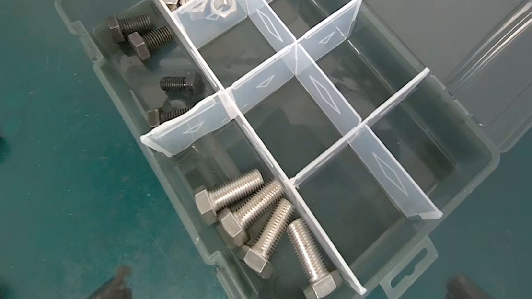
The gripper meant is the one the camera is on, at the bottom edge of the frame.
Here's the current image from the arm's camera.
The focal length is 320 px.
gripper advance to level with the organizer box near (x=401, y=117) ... 18.6 cm.
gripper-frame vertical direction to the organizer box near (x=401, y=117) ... Down.
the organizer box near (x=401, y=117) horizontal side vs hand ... Right.
